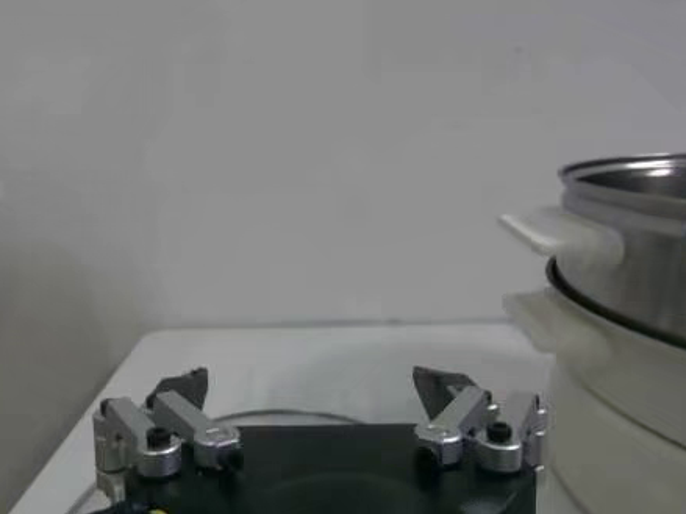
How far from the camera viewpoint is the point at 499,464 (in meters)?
0.164

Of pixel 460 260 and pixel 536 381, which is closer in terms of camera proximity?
pixel 536 381

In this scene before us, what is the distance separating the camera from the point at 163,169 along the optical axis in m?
0.615

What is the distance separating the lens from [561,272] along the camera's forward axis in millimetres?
370

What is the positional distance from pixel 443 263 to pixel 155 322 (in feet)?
1.262

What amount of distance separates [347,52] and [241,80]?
126 mm

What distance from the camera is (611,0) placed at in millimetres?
589

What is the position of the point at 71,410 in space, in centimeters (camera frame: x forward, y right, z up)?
(70.2, -39.3, -22.2)

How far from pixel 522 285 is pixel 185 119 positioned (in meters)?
0.464

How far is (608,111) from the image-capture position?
621 millimetres

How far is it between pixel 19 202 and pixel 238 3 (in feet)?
1.211

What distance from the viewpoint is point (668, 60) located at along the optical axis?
60.9 cm

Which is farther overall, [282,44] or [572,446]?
[282,44]

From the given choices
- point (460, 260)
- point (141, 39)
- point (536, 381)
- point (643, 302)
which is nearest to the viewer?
point (643, 302)

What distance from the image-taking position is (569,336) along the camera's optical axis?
1.043 ft

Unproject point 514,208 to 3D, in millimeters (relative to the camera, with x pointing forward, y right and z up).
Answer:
(648, 204, 58)

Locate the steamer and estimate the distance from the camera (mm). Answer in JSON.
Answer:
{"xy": [672, 277], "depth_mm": 274}

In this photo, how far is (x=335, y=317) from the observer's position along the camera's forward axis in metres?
0.679
